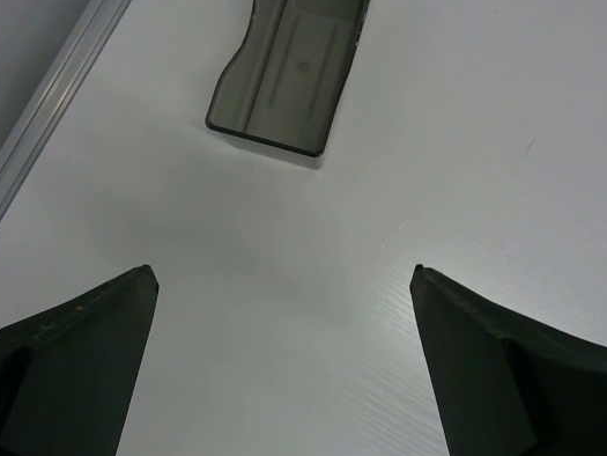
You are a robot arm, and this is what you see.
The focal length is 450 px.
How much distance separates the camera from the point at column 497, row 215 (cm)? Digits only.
34
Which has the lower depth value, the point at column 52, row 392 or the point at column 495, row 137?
point at column 52, row 392
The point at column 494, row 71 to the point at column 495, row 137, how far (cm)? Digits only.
5
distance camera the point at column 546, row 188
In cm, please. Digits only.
34
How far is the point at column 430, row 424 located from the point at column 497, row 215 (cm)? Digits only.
16
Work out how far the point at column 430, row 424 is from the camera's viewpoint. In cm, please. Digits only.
33
